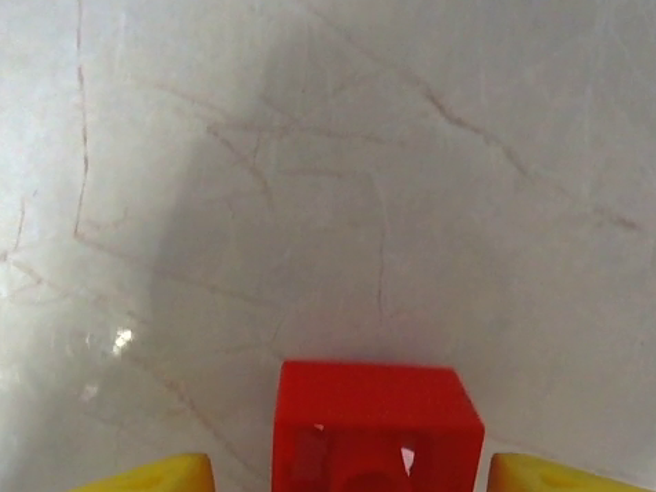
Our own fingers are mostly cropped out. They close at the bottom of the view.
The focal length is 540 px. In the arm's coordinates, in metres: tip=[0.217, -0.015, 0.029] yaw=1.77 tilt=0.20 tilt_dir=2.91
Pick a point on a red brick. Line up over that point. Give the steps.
Red brick: at (374, 484)
Spot straight below the gripper: (349, 483)
Offset right in the image ≈ 0.004 m
Offset up in the image ≈ 0.003 m
Image right, in the arm's axes = (cos(yaw), sin(yaw)) = (cos(1.77), sin(1.77)) = (-0.198, 0.980)
Image up, in the arm's axes = (-sin(yaw), cos(yaw)) = (-0.980, -0.198)
Move = offset right × image right + offset up × image up = 0.004 × (-0.198, 0.980) + 0.003 × (-0.980, -0.198) = (-0.004, 0.003) m
New position = tip + move = (0.217, -0.015) + (-0.004, 0.003) = (0.213, -0.012) m
Distance to move = √((-0.004)² + 0.003²) = 0.005 m
Lined up before the move (within 0.02 m)? 0.005 < 0.02, so yes
